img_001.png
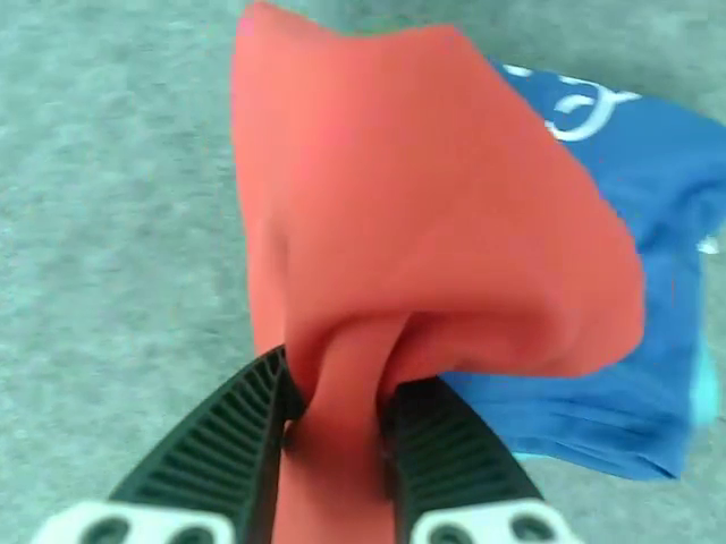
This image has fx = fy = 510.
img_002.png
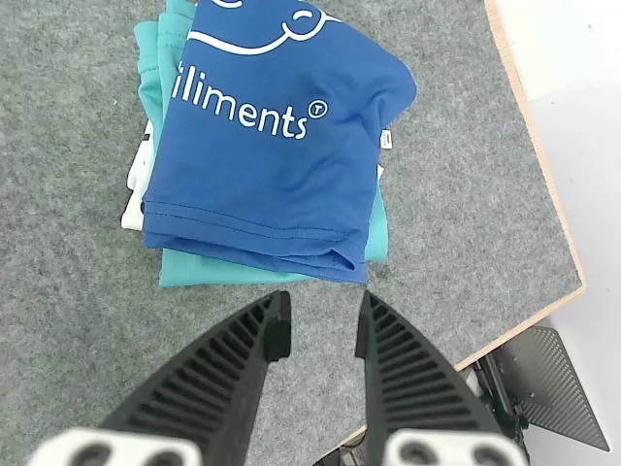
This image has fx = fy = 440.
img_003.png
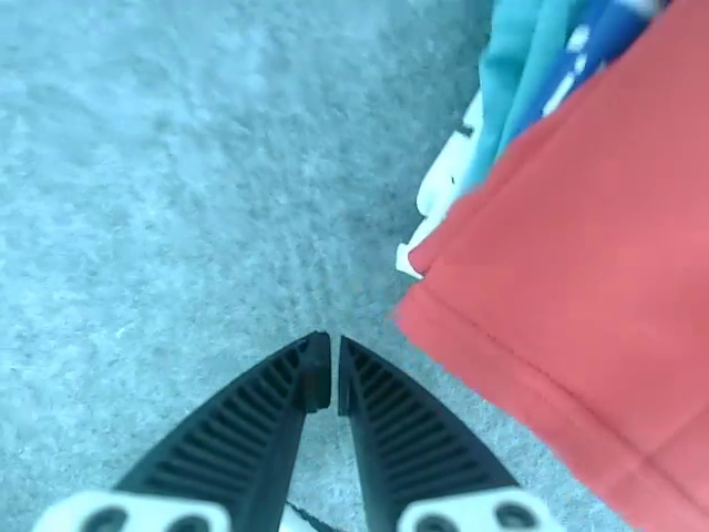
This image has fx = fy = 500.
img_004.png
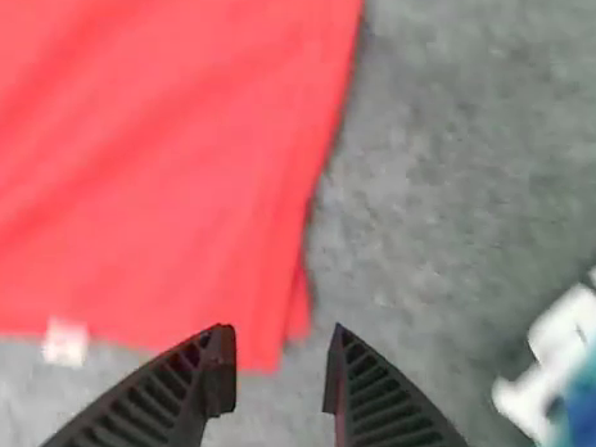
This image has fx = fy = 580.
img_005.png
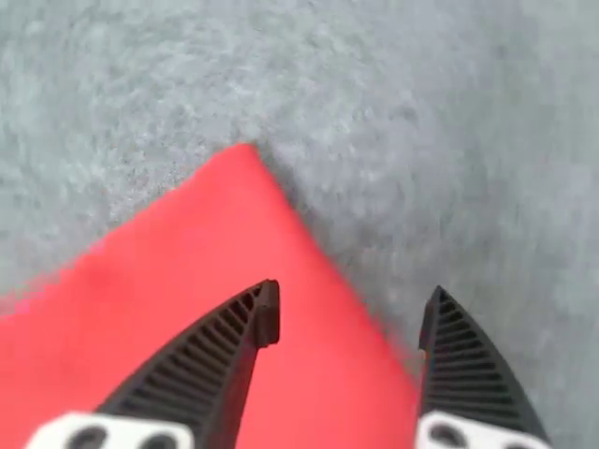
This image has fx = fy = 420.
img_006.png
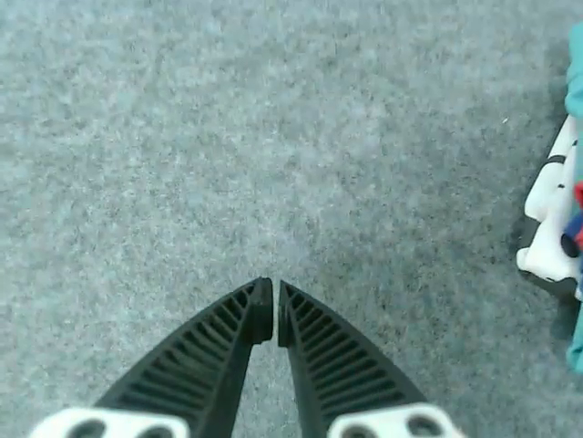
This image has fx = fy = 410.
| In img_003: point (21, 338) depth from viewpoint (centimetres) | 24 |
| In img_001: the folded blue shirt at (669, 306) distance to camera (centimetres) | 21 |
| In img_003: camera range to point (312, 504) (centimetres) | 28 |
